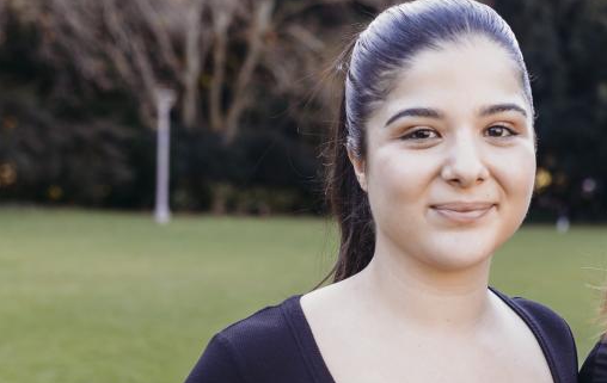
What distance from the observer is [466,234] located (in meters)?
1.73

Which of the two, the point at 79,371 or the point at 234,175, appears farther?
the point at 234,175

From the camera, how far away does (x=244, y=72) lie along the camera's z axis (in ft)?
106

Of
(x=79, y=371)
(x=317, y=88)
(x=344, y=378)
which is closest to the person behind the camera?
(x=344, y=378)

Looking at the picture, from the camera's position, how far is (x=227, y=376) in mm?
1628

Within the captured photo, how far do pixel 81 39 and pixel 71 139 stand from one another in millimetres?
4908

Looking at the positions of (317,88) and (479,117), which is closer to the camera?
(479,117)

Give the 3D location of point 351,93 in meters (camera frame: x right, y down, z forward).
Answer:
(0.08, -0.16, 1.90)

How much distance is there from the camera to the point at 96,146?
30.9m

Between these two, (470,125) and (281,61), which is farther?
(281,61)

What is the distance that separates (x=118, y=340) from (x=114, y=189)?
2363 centimetres

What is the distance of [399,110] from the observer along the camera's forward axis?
1756 millimetres

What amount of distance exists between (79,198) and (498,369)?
1214 inches

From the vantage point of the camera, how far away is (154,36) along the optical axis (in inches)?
1110

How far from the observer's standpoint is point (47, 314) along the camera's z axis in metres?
10.3

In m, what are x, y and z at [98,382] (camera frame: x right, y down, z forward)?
(-1.34, 1.26, 7.43)

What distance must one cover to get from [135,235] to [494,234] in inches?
772

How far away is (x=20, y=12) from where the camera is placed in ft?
85.0

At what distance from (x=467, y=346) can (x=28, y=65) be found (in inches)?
1219

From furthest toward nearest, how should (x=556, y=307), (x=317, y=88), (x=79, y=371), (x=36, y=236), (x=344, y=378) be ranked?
(x=36, y=236) → (x=556, y=307) → (x=79, y=371) → (x=317, y=88) → (x=344, y=378)

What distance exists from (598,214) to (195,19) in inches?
556

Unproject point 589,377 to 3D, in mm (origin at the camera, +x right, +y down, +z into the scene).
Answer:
(522, 339, 1990)

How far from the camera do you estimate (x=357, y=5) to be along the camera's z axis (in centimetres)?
3139
